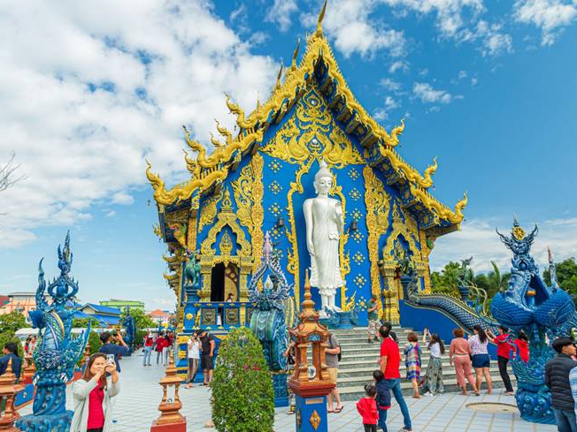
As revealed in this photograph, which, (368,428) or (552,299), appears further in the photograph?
(552,299)

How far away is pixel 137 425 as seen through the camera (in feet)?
21.7

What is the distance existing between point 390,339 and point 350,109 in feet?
35.6

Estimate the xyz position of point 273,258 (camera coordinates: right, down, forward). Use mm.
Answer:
(-315, 922, 9133)

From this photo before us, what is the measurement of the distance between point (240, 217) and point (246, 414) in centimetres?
955

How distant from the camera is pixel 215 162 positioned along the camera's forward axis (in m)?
13.1

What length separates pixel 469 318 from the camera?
11407 millimetres

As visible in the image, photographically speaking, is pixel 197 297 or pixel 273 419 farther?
pixel 197 297

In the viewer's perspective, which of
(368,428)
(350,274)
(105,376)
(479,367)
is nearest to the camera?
(105,376)

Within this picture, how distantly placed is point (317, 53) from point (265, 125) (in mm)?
3387

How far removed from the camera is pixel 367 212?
1554 centimetres

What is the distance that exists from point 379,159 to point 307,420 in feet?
39.0

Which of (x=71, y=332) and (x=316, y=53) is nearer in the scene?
(x=71, y=332)

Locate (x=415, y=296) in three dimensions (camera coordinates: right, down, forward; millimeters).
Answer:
(4280, 2708, 14046)

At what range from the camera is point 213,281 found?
15502mm

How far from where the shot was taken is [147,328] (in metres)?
38.8

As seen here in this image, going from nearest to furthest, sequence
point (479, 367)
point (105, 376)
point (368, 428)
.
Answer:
point (105, 376) → point (368, 428) → point (479, 367)

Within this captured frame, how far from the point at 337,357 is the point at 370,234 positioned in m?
8.14

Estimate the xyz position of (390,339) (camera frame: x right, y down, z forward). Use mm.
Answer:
(1538, 1861, 6277)

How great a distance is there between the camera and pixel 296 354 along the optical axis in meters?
5.43

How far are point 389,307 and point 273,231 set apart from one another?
4873mm

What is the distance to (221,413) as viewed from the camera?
474 centimetres

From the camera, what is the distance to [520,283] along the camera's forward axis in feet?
23.3
